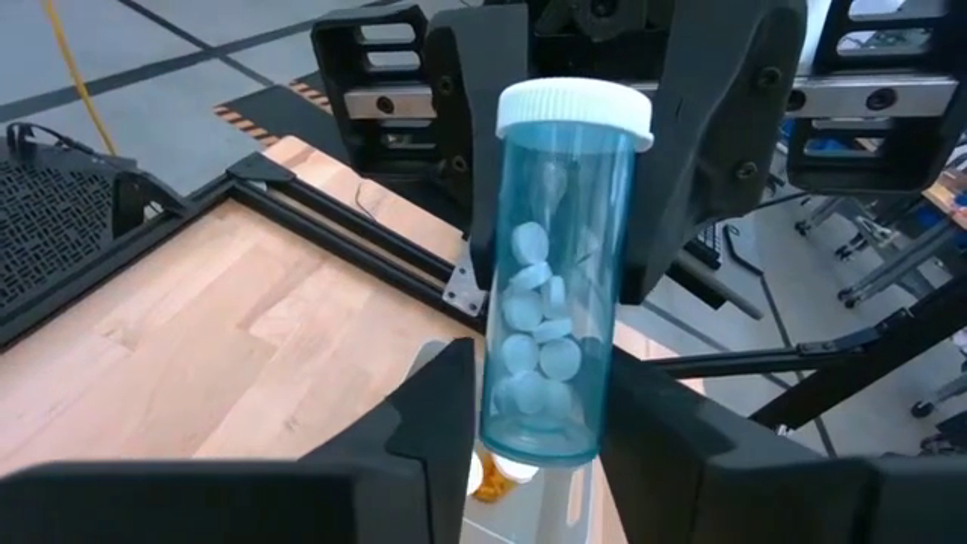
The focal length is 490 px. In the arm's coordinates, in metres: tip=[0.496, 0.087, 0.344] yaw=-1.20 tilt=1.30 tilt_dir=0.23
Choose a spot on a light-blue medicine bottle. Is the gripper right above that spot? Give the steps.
Light-blue medicine bottle: at (552, 287)
Where the gripper would land: (532, 361)
Gap right in the picture ≈ -0.013 m (measured in the arm's xy plane; from this camera angle, the point appears right of the landing spot)
Gap up in the picture ≈ -0.011 m (measured in the arm's xy plane; from this camera angle, the point appears above the landing spot)
Picture right, in the arm's axes = (cos(yaw), sin(yaw)) = (cos(-1.20), sin(-1.20)) = (0.362, -0.932)
Picture up, in the arm's axes = (-sin(yaw), cos(yaw)) = (0.932, 0.362)
Move = gap right × picture right + gap up × picture up = -0.013 × (0.362, -0.932) + (-0.011) × (0.932, 0.362) = (-0.015, 0.008) m
Goal = tip + move = (0.496, 0.087) + (-0.015, 0.008) = (0.481, 0.095) m
Distance to move = √((-0.015)² + 0.008²) = 0.017 m
Lined up (within 0.02 m)? 0.017 < 0.02, so yes
